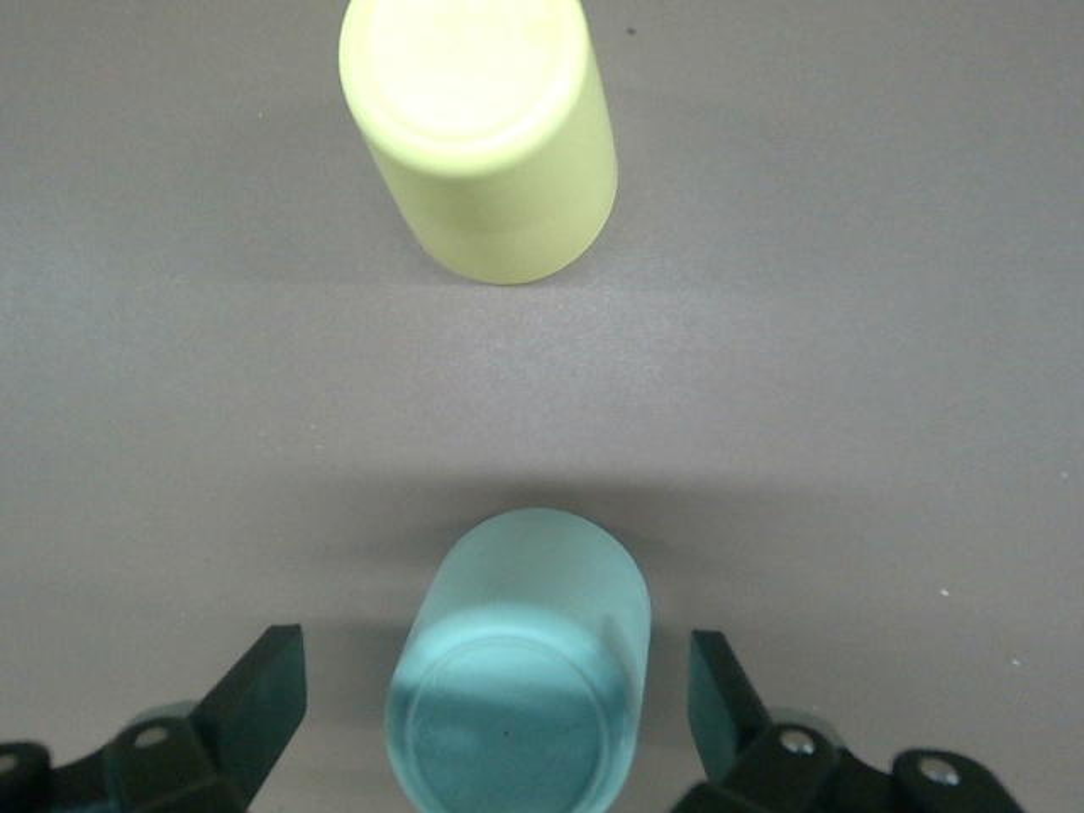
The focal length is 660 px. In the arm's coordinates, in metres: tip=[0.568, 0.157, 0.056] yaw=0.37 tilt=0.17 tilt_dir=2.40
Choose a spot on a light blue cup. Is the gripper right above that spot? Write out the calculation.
Light blue cup: at (517, 685)
Going straight down, the gripper lands at: (503, 647)
Error right in the image ≈ 0.006 m
Error up in the image ≈ 0.001 m
Image right, in the arm's axes = (cos(yaw), sin(yaw)) = (cos(0.37), sin(0.37)) = (0.932, 0.362)
Image up, in the arm's axes = (-sin(yaw), cos(yaw)) = (-0.362, 0.932)
Move = error right × image right + error up × image up = 0.006 × (0.932, 0.362) + 0.001 × (-0.362, 0.932) = (0.005, 0.003) m
Target = tip + move = (0.568, 0.157) + (0.005, 0.003) = (0.573, 0.160) m
Length of the move = √(0.005² + 0.003²) = 0.006 m
Lined up (within 0.02 m)? 0.006 < 0.02, so yes
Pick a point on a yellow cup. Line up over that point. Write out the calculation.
Yellow cup: at (476, 100)
Going straight down, the gripper lands at: (503, 647)
Error right in the image ≈ -0.001 m
Error up in the image ≈ 0.126 m
Image right, in the arm's axes = (cos(yaw), sin(yaw)) = (cos(0.37), sin(0.37)) = (0.932, 0.362)
Image up, in the arm's axes = (-sin(yaw), cos(yaw)) = (-0.362, 0.932)
Move = error right × image right + error up × image up = -0.001 × (0.932, 0.362) + 0.126 × (-0.362, 0.932) = (-0.047, 0.117) m
Target = tip + move = (0.568, 0.157) + (-0.047, 0.117) = (0.521, 0.274) m
Length of the move = √((-0.047)² + 0.117²) = 0.126 m
Lined up before the move (within 0.02 m)? 0.126 ≥ 0.02, so no
